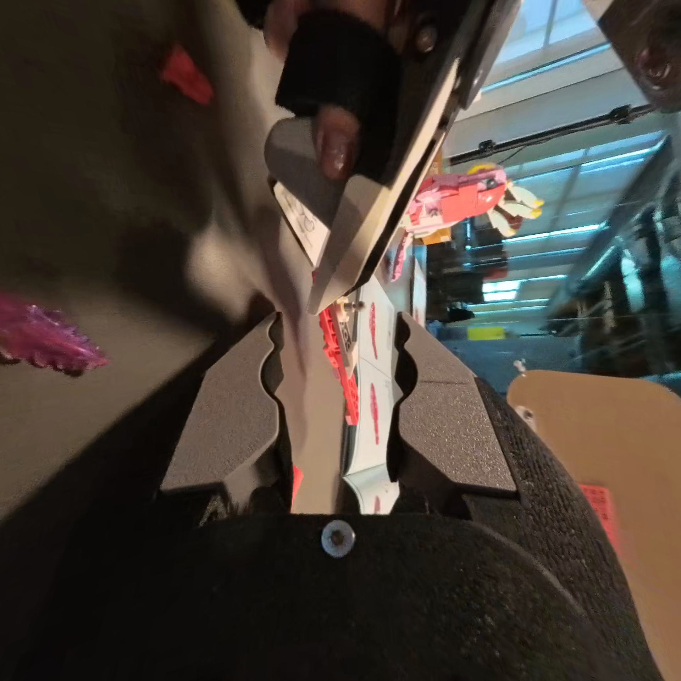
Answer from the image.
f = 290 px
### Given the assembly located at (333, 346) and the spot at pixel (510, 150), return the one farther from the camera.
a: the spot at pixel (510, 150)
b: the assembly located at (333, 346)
a

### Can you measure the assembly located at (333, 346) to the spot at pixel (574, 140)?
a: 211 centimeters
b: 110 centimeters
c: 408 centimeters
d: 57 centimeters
c

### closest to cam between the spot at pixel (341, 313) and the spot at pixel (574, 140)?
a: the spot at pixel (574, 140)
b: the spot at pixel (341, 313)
b

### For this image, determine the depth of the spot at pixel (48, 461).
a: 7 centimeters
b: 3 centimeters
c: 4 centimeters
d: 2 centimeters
a

